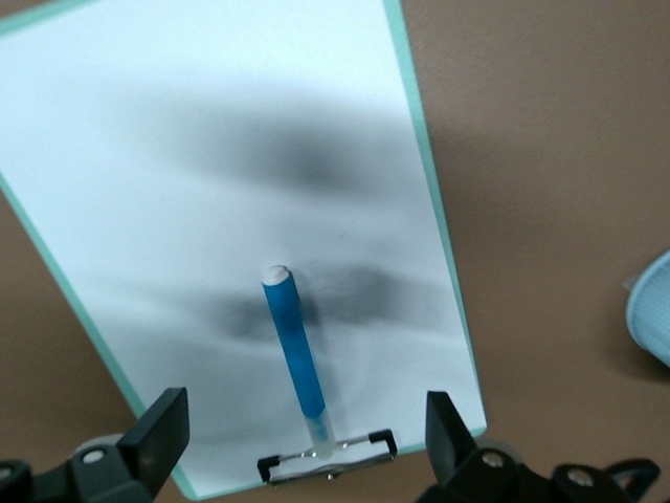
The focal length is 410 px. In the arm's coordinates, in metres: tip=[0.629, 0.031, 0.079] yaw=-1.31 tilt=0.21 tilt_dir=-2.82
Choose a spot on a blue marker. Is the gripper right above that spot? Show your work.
Blue marker: at (296, 356)
Spot straight below the gripper: (315, 310)
Offset right in the image ~ -0.011 m
Offset up in the image ~ -0.023 m
Image right, in the arm's axes = (cos(yaw), sin(yaw)) = (cos(-1.31), sin(-1.31)) = (0.258, -0.966)
Image up, in the arm's axes = (-sin(yaw), cos(yaw)) = (0.966, 0.258)
Move = offset right * image right + offset up * image up = -0.011 * (0.258, -0.966) + (-0.023) * (0.966, 0.258) = (-0.025, 0.005) m
Target = tip + move = (0.629, 0.031) + (-0.025, 0.005) = (0.604, 0.036) m
Length of the move = sqrt((-0.025)**2 + 0.005**2) = 0.025 m
Lined up (within 0.02 m)? 0.025 >= 0.02, so no
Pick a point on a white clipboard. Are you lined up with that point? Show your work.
White clipboard: at (210, 157)
Spot straight below the gripper: (315, 310)
Offset right in the image ~ -0.051 m
Offset up in the image ~ 0.089 m
Image right, in the arm's axes = (cos(yaw), sin(yaw)) = (cos(-1.31), sin(-1.31)) = (0.258, -0.966)
Image up, in the arm's axes = (-sin(yaw), cos(yaw)) = (0.966, 0.258)
Move = offset right * image right + offset up * image up = -0.051 * (0.258, -0.966) + 0.089 * (0.966, 0.258) = (0.073, 0.072) m
Target = tip + move = (0.629, 0.031) + (0.073, 0.072) = (0.702, 0.103) m
Length of the move = sqrt(0.073**2 + 0.072**2) = 0.103 m
Lined up (within 0.02 m)? 0.103 >= 0.02, so no
